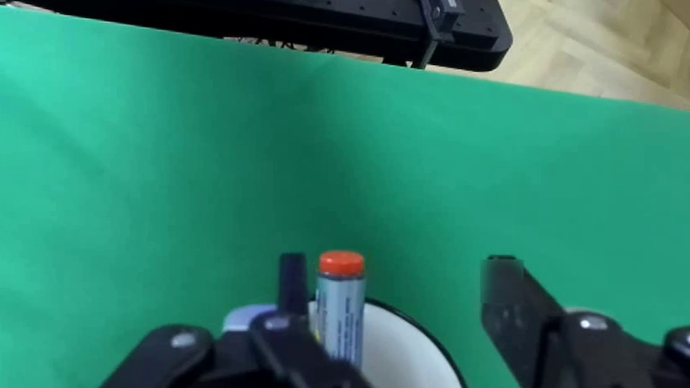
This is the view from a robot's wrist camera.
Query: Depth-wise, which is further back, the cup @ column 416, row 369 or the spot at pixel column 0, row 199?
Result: spot at pixel column 0, row 199
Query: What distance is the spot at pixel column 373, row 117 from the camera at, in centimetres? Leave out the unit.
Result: 44.5
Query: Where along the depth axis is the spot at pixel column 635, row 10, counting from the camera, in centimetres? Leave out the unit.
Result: 224.5
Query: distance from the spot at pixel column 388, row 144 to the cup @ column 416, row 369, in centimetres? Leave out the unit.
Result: 22.5
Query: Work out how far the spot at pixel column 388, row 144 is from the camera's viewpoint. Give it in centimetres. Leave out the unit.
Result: 43.2
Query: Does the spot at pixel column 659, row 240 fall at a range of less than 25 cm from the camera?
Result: No
